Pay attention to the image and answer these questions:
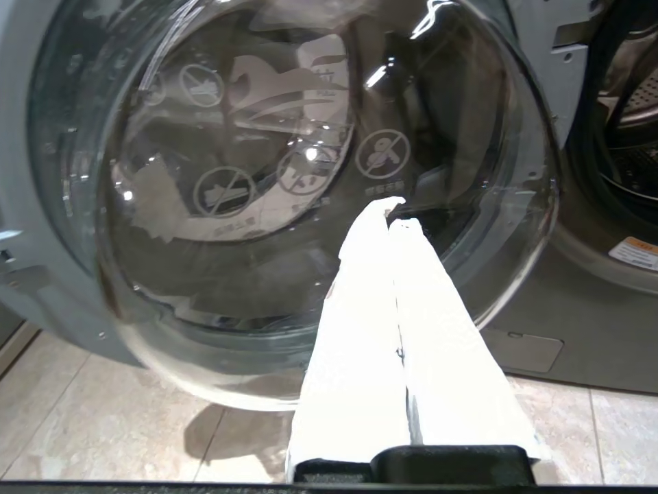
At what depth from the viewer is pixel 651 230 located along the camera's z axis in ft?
1.900

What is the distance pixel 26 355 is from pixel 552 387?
1.062 metres

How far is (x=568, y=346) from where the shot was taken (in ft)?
2.371

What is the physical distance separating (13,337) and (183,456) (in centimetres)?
46.0

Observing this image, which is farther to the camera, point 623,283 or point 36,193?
point 623,283

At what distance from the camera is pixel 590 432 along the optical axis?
29.34 inches

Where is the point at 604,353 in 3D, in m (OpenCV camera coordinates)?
(0.457, 0.175, 0.714)

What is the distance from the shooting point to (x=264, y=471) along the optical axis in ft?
2.468

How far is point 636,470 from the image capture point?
2.291 ft

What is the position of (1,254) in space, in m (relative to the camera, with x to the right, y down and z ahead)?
(-0.235, 0.006, 0.329)

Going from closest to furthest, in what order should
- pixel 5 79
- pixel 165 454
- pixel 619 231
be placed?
pixel 5 79 < pixel 619 231 < pixel 165 454

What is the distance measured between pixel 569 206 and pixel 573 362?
322 mm

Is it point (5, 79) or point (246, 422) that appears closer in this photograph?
point (5, 79)

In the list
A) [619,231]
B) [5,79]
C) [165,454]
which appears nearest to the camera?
[5,79]

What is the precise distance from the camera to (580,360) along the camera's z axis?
741 mm

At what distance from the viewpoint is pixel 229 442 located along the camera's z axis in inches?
31.13

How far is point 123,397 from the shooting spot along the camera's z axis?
2.850ft

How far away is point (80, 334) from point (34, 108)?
214 millimetres

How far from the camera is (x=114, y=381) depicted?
89.7cm

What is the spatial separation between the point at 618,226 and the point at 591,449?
0.402 m

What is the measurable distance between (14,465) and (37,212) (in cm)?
71.6

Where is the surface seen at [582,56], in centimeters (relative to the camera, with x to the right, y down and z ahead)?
(22.4, -16.8, 38.5)
